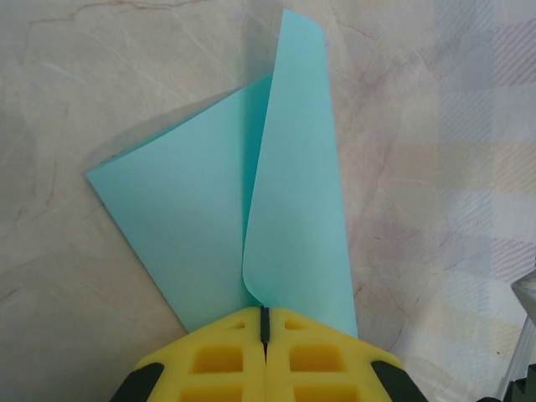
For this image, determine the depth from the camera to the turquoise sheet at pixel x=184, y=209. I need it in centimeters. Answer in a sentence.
The turquoise sheet at pixel x=184, y=209 sits 7.5 centimetres from the camera.
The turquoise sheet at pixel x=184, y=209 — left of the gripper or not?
yes
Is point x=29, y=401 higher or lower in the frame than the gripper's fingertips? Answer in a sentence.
In the frame, point x=29, y=401 appears lower than the gripper's fingertips.
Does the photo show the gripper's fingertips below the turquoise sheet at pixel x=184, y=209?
Yes.
